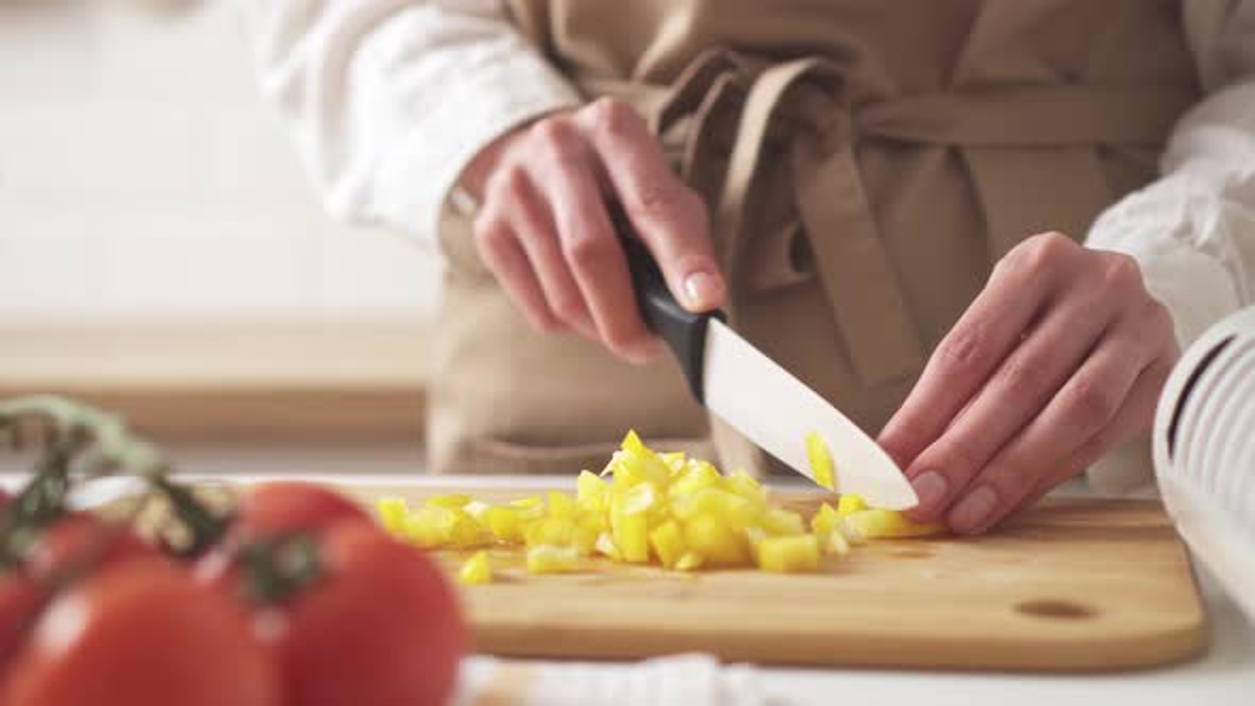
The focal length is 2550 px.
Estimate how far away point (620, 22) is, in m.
1.65
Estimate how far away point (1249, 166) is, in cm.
151.1
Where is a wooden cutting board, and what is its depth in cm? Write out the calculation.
Position in the image: (877, 602)
Edge pixels: (469, 609), (1196, 590)
Apparent size = sqrt((1196 - 469)**2 + (609 - 590)**2) = 727 px
True size ~ 33.1 cm
Distance from the camera = focal length * true size / apparent size = 2550 * 33.1 / 727 = 116.1 cm
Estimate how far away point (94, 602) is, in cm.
86.6
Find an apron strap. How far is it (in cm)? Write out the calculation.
Position in the image: (826, 220)
Edge pixels: (762, 75), (894, 377)
Apparent size = sqrt((894 - 762)**2 + (377 - 75)**2) = 330 px
True size ~ 19.9 cm
Distance from the camera = focal length * true size / apparent size = 2550 * 19.9 / 330 = 153.8 cm
